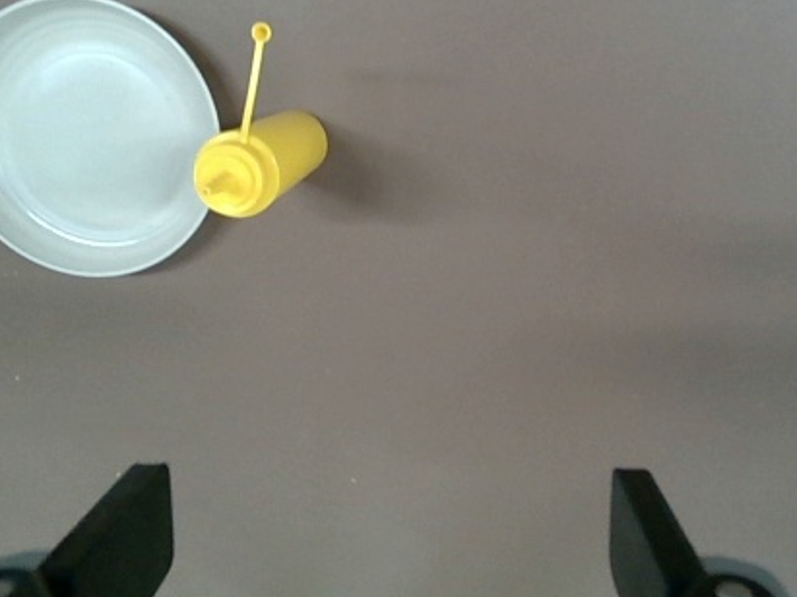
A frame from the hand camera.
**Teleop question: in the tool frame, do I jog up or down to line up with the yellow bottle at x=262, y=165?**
Go up.

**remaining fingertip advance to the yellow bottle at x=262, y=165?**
24.0 cm.

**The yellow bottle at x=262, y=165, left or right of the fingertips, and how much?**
8.4 cm left, roughly.

